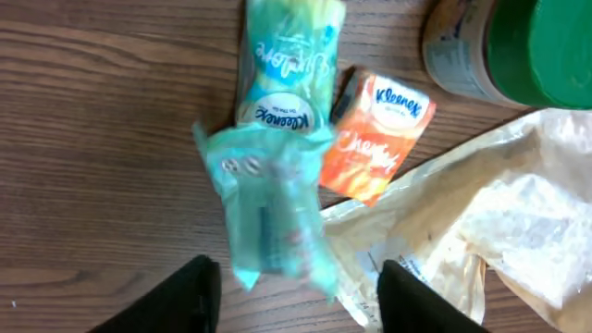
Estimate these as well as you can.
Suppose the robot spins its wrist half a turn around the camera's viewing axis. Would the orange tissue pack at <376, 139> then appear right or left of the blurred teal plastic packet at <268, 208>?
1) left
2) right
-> 1)
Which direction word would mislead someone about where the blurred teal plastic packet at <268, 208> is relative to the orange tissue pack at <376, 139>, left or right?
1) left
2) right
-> 2)
